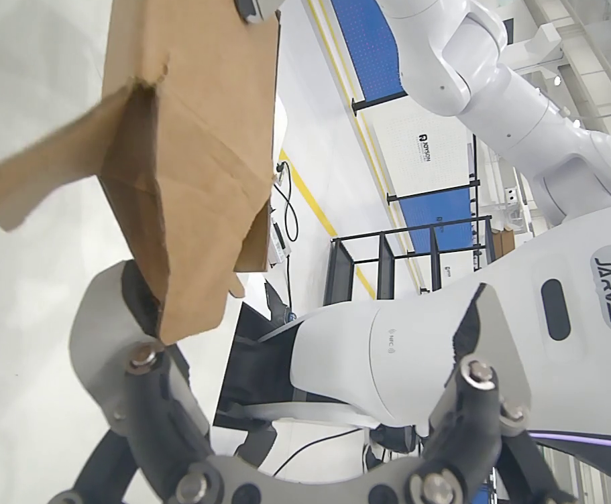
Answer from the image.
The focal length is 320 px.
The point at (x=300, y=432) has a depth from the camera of 1.70 meters.
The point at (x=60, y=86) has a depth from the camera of 0.29 meters.
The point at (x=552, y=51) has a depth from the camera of 4.37 meters.
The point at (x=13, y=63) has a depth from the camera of 0.25 meters.
